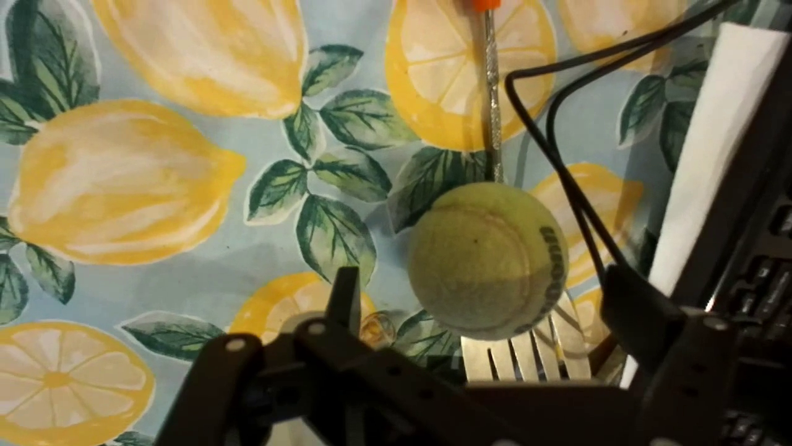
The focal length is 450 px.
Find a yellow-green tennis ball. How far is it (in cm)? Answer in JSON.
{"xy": [489, 260], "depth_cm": 16.2}
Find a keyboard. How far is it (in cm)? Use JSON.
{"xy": [768, 298], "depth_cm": 23.6}
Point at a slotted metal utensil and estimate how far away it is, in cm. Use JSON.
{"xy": [526, 353], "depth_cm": 23.4}
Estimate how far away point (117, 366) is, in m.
0.212
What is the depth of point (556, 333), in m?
0.240
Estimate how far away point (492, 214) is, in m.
0.164
